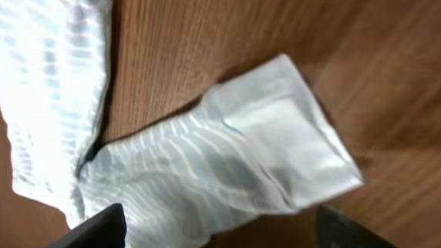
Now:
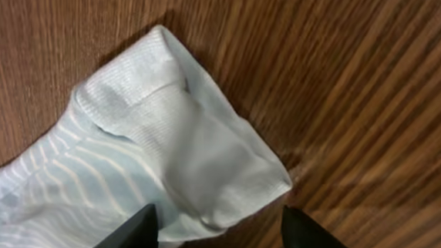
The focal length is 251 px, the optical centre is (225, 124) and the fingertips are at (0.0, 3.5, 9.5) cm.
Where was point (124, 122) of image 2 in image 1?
[243, 119]
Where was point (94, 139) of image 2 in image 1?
[211, 127]
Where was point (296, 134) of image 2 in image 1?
[373, 139]
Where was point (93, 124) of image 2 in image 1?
[219, 117]
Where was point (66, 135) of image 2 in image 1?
[191, 122]
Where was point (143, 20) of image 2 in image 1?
[267, 47]
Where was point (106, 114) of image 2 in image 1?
[232, 111]
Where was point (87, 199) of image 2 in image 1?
[192, 172]
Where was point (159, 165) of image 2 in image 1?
[259, 152]
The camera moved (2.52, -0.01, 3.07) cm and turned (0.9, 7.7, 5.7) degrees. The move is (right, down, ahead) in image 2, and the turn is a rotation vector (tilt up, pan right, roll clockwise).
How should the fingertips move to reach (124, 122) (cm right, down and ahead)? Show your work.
In image 1: (243, 119)
Lens distortion: small
Without the rotation = (243, 119) rotated by (-0.9, -7.7, -5.7) degrees = (209, 123)
Parallax in x = 209 - 124 = 85 px
Pixels from centre = 209 - 225 = -16 px
Depth = (focal length * move right - pixels from centre * move ahead) / parallax = (251 * 2.52 - (-16) * 3.07) / 85 = (632.52 - (-49.12)) / 85 = 681.64 / 85 = 8.0 cm
Right of the camera = (x - centre x) * depth / focal length = (124 - 225) * 8.0 / 251 = -3.2 cm
Down from the camera = (y - centre y) * depth / focal length = (122 - 124) * 8.0 / 251 = -0.1 cm
From the fingertips = (right, down, depth) - fingertips = (-3.2, -0.1, 8.0) - (0.0, 3.5, 9.5) = (-3.2, -3.6, -1.5) cm
Would the fingertips close on that exact spot? no
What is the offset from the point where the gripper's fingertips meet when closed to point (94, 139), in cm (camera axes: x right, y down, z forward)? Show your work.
In image 1: (211, 127)
Lens distortion: small
Without the rotation = (211, 127) rotated by (-0.9, -7.7, -5.7) degrees = (177, 134)
Parallax in x = 177 - 94 = 83 px
Pixels from centre = 177 - 225 = -48 px
Depth = (focal length * move right - pixels from centre * move ahead) / parallax = (251 * 2.52 - (-48) * 3.07) / 83 = (632.52 - (-147.36)) / 83 = 779.88 / 83 = 9.4 cm
Right of the camera = (x - centre x) * depth / focal length = (94 - 225) * 9.4 / 251 = -4.9 cm
Down from the camera = (y - centre y) * depth / focal length = (139 - 124) * 9.4 / 251 = 0.6 cm
From the fingertips = (right, down, depth) - fingertips = (-4.9, 0.6, 9.4) - (0.0, 3.5, 9.5) = (-4.9, -2.9, -0.1) cm
Would the fingertips close on that exact spot? no
